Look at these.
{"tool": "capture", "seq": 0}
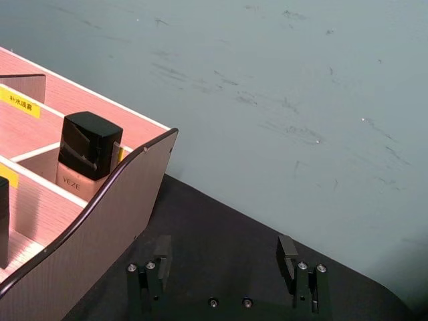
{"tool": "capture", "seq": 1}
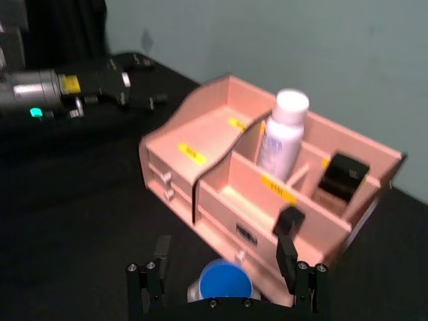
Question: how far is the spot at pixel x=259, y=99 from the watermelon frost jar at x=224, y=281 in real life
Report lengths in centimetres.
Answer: 26.6 cm.

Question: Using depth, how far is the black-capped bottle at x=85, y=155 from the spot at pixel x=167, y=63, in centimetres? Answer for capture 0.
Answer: 24.7 cm.

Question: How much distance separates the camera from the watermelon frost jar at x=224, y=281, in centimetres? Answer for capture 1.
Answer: 26.5 cm.

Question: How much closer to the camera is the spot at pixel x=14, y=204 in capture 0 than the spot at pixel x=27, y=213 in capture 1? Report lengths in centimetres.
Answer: 17.3 cm.

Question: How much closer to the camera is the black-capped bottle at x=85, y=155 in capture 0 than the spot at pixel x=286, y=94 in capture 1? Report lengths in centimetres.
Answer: 8.1 cm.

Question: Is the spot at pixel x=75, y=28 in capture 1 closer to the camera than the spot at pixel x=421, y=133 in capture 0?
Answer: No.

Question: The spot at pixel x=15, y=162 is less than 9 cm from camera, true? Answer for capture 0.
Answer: No.

